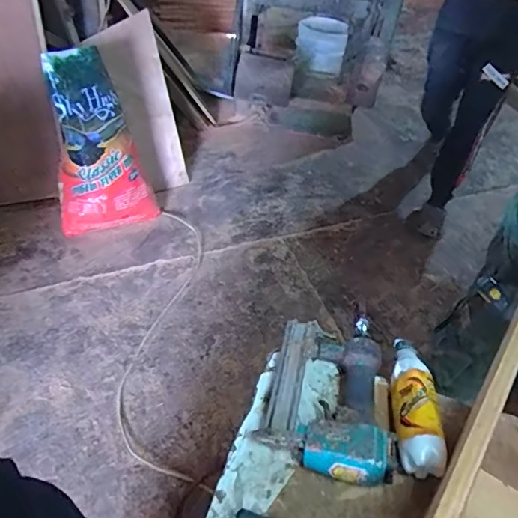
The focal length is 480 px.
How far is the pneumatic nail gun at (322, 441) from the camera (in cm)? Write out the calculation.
Opposite edges: (360, 316), (360, 485)
Physical size ≈ 23.0 cm
Apparent size = 485 − 316 = 169 px
Depth = focal length × physical size ÷ apparent size = 480 × 23.0 ÷ 169 = 65.3 cm
